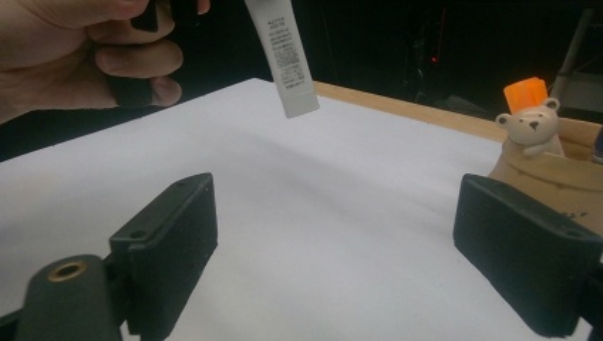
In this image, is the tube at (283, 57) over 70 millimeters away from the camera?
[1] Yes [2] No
[1] Yes
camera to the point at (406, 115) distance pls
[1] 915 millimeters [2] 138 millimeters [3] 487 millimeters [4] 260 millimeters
[3] 487 millimeters
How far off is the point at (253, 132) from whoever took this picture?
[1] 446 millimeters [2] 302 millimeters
[1] 446 millimeters
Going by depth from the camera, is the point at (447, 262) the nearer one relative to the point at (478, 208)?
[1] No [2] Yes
[1] No
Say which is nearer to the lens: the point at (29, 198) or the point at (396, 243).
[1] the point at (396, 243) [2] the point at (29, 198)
[1] the point at (396, 243)
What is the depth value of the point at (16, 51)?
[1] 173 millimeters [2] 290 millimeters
[1] 173 millimeters
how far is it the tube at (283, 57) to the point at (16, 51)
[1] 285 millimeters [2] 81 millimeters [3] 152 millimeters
[3] 152 millimeters
